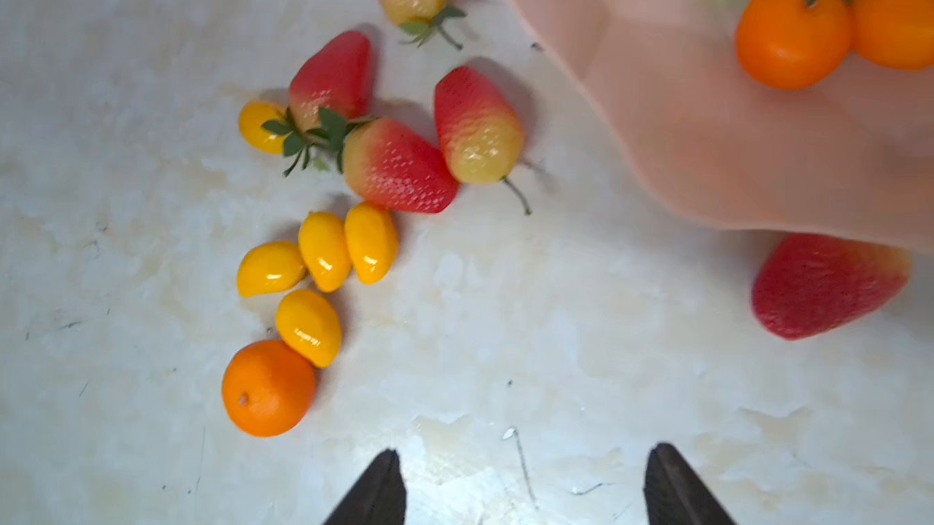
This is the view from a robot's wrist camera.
Suppose the picture is rotated 360 degrees. Which side of the gripper would the tangerine near (921, 8) then be on, right or left?

right

Moving the strawberry near (825, 281) away from the photo's centre by pulling: which side is the puller on, right or left?

right

In pixel coordinates with the origin at the top-left and y increasing downward, which has the larger y value: the tangerine near (921, 8) or the strawberry near (825, 281)?

the strawberry

Would a small leftward step of the gripper, as seen by the wrist camera, shrink its side-to-side gap to the tangerine near (921, 8)?

no

